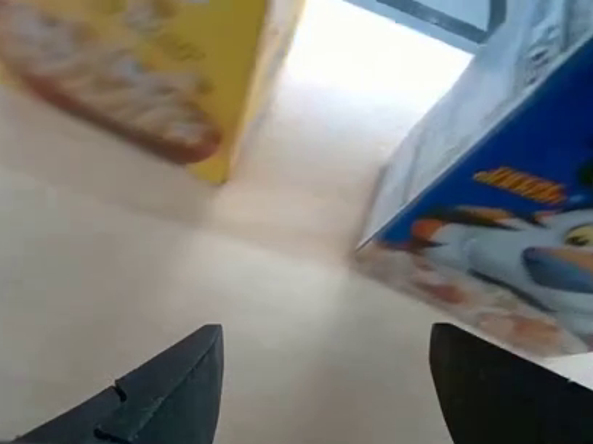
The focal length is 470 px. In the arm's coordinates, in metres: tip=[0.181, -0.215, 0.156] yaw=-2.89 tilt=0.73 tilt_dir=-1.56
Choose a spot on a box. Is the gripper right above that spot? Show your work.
Box: pixel (157, 67)
Spot straight below the gripper: (308, 357)
Offset right in the picture ≈ -0.044 m
Offset up in the picture ≈ 0.055 m
Picture right, in the arm's axes = (cos(yaw), sin(yaw)) = (cos(-2.89), sin(-2.89)) = (-0.969, -0.249)
Picture up, in the arm's axes = (-sin(yaw), cos(yaw)) = (0.249, -0.969)
Move = offset right × picture right + offset up × picture up = -0.044 × (-0.969, -0.249) + 0.055 × (0.249, -0.969) = (0.056, -0.042) m
Goal = tip + move = (0.181, -0.215) + (0.056, -0.042) = (0.237, -0.257) m
Distance to move = √(0.056² + (-0.042)²) = 0.070 m
Lined up (within 0.02 m)? 0.070 ≥ 0.02, so no
